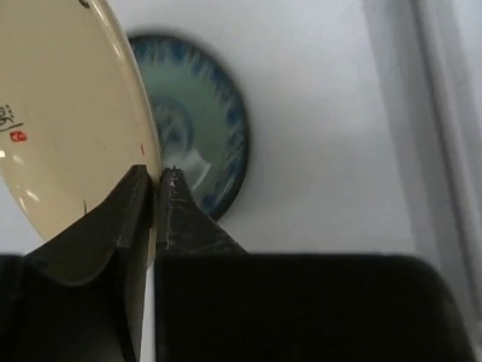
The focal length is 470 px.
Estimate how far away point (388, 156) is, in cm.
26.9
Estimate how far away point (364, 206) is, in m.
0.276
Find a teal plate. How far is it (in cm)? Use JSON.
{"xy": [198, 104], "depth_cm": 32.1}
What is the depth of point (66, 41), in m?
0.181
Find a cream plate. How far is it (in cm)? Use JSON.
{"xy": [53, 85], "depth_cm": 20.1}
